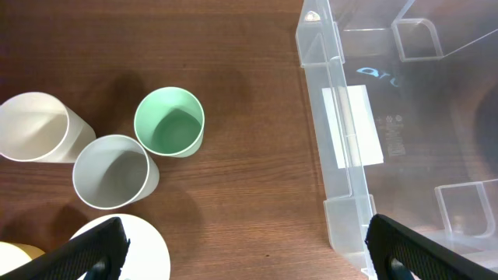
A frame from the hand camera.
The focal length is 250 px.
the white plate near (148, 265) L/R of the gripper - left
the white plate distance along gripper axis - 5.4 in
fingertip approach distance the green cup - 9.7 in
the green cup left or right of hand - left
